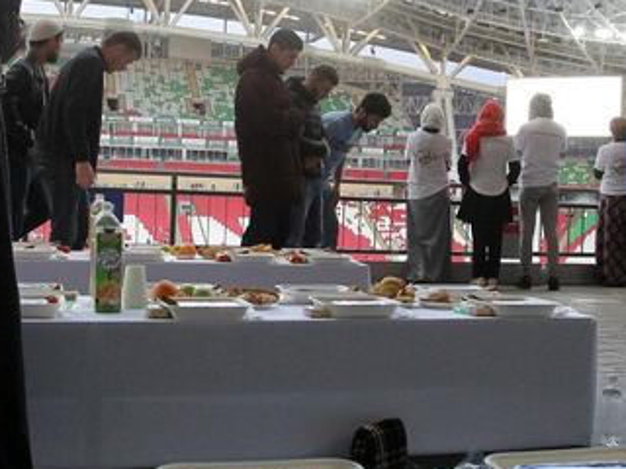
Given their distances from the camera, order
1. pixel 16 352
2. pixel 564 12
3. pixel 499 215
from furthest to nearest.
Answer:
pixel 564 12, pixel 499 215, pixel 16 352

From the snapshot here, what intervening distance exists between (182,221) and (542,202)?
3.19 m

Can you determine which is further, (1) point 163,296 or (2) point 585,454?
(1) point 163,296

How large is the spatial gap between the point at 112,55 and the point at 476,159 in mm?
3875

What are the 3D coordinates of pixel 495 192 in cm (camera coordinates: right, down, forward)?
(146, -34, 746)

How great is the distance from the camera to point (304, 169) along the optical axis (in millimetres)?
5149

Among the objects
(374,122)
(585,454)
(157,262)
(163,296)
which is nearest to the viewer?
(585,454)

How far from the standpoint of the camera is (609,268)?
8874 mm

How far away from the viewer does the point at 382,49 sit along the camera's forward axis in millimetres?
32143

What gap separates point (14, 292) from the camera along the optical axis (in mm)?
2119

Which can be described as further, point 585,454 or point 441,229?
point 441,229

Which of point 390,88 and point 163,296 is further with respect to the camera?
point 390,88

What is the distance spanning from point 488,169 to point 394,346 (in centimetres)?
487

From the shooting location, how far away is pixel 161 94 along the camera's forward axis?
29.0 meters

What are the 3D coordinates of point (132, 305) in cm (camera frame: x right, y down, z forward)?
(-52, 20, 269)

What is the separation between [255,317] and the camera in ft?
8.78

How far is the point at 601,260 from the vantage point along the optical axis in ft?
29.4

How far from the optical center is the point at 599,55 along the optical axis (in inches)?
1232

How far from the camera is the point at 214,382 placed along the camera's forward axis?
103 inches

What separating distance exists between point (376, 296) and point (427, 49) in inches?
1110

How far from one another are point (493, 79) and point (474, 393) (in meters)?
30.4

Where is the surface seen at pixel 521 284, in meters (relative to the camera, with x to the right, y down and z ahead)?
(1.86, 0.45, 8.34)

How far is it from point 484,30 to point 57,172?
2734 cm
